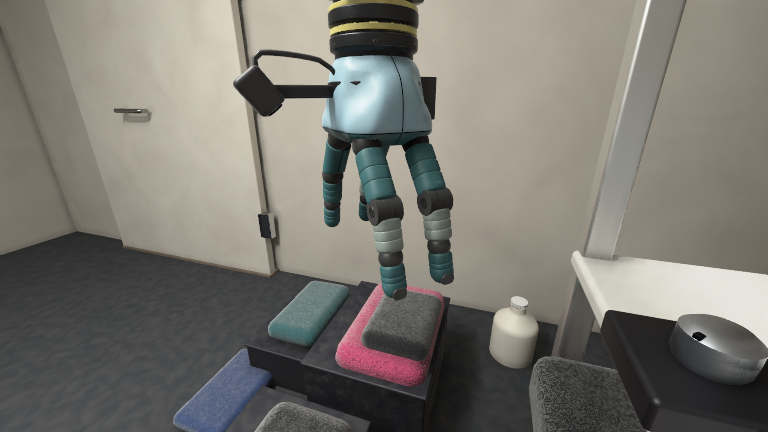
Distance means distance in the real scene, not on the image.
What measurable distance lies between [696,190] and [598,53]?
654 millimetres

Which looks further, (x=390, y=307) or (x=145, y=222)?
(x=145, y=222)

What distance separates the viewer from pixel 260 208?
6.049 feet

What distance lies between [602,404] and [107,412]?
1555 millimetres

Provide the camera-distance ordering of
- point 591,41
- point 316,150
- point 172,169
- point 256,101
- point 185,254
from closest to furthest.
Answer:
point 256,101 → point 591,41 → point 316,150 → point 172,169 → point 185,254

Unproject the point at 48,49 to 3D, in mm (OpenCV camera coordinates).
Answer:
(-2233, -1108, 2081)

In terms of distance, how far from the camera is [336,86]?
7.95 inches

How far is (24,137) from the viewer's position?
7.630 feet

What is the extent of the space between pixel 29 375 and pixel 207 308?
0.67 metres

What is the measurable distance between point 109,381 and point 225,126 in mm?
1271

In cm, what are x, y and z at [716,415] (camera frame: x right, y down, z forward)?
(19.8, 11.9, 18.6)

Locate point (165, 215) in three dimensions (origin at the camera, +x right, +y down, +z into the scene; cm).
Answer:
(-148.8, -0.3, 212.9)

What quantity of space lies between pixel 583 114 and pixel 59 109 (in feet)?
10.83

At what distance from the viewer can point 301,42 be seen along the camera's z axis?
1.52 metres

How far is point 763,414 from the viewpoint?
18.5cm

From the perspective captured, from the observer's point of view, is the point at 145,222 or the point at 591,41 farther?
the point at 145,222

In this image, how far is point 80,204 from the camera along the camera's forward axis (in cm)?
254.8

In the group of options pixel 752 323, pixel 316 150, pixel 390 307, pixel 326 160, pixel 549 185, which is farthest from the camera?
pixel 316 150

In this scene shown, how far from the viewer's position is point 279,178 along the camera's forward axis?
5.993 feet

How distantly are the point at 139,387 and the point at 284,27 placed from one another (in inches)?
66.46

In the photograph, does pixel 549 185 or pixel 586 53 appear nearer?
pixel 586 53

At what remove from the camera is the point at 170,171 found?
197.5 cm

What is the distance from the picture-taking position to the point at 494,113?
1.35m
